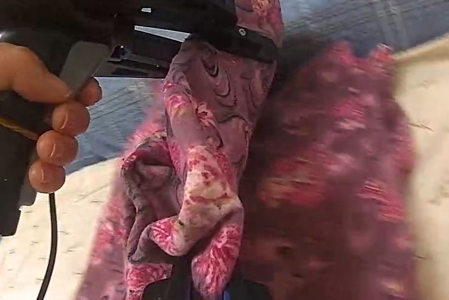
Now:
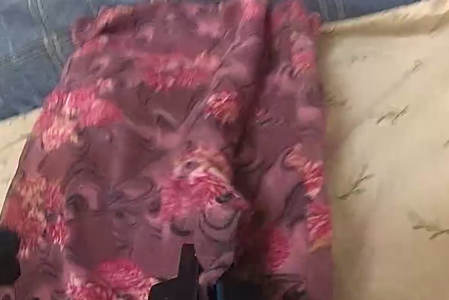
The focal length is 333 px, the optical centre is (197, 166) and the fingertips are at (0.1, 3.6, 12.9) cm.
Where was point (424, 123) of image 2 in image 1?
out of view
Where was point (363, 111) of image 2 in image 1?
[439, 126]
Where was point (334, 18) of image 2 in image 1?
[400, 47]
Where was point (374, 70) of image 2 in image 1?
[442, 91]
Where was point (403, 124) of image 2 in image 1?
out of view
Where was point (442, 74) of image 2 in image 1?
out of view
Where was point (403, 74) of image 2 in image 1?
out of view
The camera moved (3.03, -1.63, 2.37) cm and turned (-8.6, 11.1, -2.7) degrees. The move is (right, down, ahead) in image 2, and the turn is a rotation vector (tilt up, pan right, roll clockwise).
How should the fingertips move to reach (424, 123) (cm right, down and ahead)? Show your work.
Same point in image 1: out of view, so can't triangulate
Depth by eye ≈ 16.3 cm
Right of the camera ≈ 13.4 cm
Down from the camera ≈ -2.6 cm
From the fingertips = (right, down, depth) − fingertips = (13.4, -2.6, 16.3) − (0.1, 3.6, 12.9) = (13.3, -6.2, 3.4) cm
Would closing now pinch that exact spot? no
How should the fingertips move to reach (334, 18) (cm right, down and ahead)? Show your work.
Same point in image 1: (400, 47)
Lens distortion: too large to triangulate
Depth by eye ≈ 26.1 cm
Right of the camera ≈ 12.4 cm
Down from the camera ≈ -13.4 cm
From the fingertips = (right, down, depth) − fingertips = (12.4, -13.4, 26.1) − (0.1, 3.6, 12.9) = (12.3, -17.0, 13.2) cm
Would closing now pinch that exact spot? no
